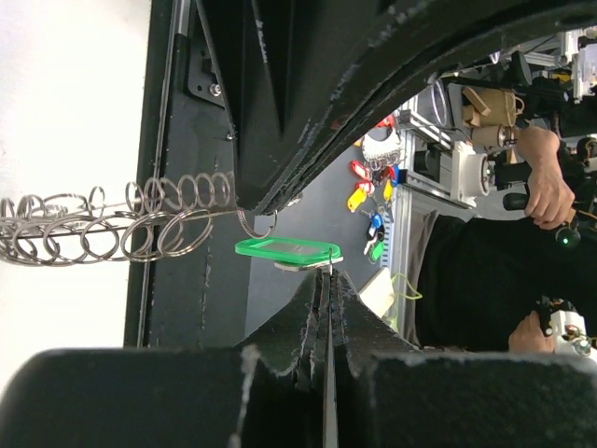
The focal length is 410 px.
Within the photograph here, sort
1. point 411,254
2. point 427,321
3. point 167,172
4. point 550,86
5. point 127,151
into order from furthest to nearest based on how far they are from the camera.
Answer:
1. point 550,86
2. point 427,321
3. point 411,254
4. point 167,172
5. point 127,151

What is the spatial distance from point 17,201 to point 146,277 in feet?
0.430

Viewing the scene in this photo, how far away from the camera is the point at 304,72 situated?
11.4 centimetres

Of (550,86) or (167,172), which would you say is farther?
(550,86)

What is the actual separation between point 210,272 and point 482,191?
2.600 feet

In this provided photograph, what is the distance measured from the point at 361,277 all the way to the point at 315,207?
181 millimetres

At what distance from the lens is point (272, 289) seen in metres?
0.559

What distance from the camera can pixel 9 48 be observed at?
335mm

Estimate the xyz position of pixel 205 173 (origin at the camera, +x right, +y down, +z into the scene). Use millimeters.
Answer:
(-105, -58, 475)

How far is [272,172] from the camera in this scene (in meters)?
0.134

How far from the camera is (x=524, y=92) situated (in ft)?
11.513

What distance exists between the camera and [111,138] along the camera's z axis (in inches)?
15.52

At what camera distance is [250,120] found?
137mm

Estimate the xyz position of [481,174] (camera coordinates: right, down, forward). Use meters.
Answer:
(0.468, -0.127, 0.994)

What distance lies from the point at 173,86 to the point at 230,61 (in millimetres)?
346

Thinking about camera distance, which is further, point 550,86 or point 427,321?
point 550,86

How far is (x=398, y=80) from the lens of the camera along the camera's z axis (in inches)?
4.33

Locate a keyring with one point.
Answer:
[288, 250]
